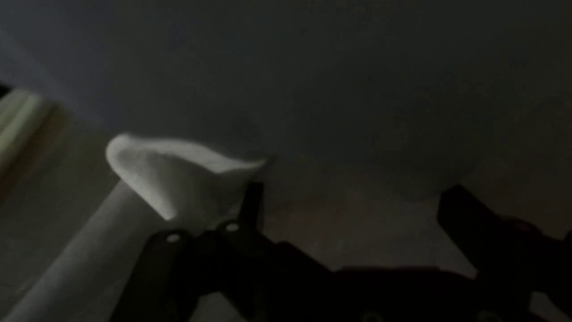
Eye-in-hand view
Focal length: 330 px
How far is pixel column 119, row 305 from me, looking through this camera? 8.2 centimetres
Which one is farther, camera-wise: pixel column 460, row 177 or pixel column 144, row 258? pixel column 460, row 177
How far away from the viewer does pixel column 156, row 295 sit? 8.4 centimetres
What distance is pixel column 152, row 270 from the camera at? 9.3 centimetres
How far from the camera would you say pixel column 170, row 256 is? 9.9 centimetres
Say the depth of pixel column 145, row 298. 8.3 centimetres
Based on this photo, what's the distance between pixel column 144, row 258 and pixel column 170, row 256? 0.8 centimetres
